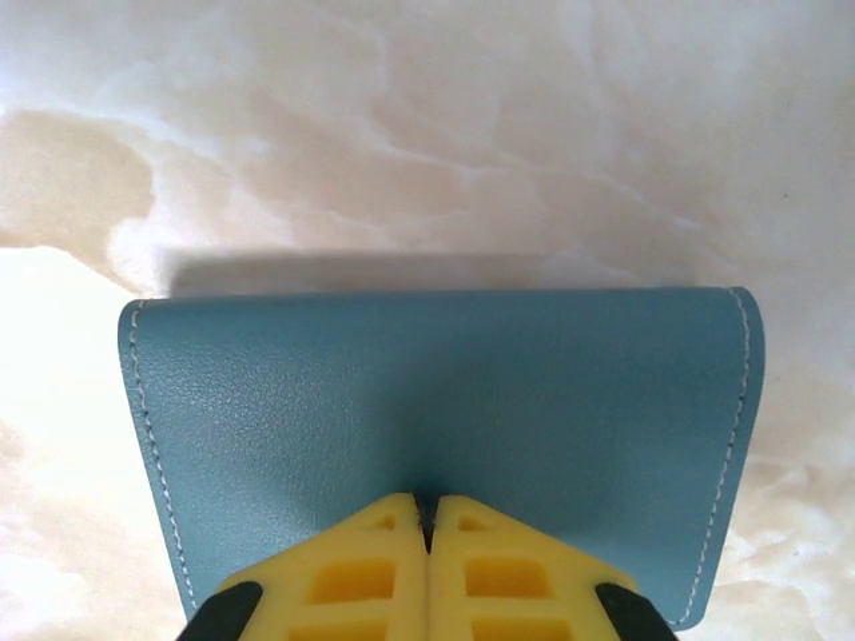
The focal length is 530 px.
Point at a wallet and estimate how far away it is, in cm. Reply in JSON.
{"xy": [589, 413], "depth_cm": 8.7}
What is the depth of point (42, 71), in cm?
8.3
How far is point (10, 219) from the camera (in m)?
0.091
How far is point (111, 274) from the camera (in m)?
0.095
